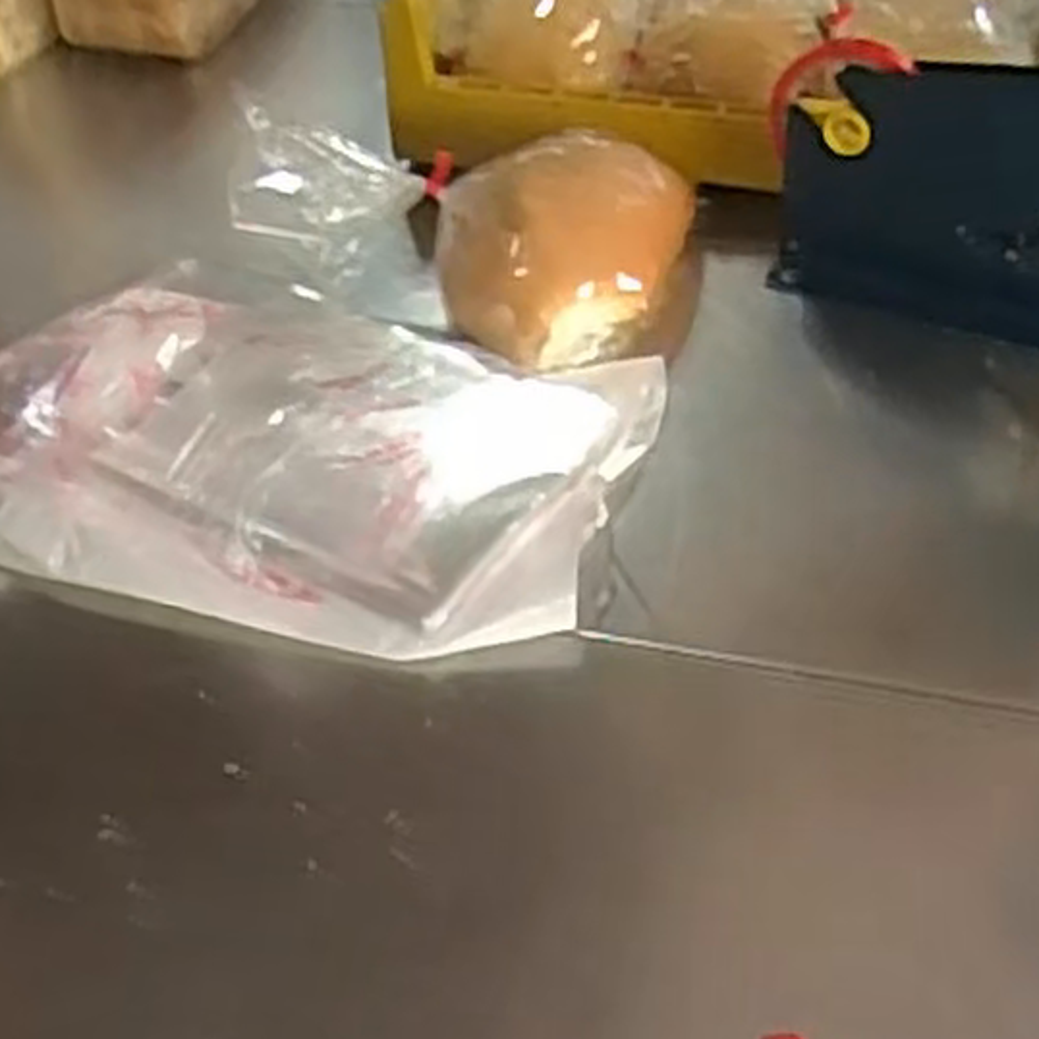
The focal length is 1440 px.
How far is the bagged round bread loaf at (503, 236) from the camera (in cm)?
83.7
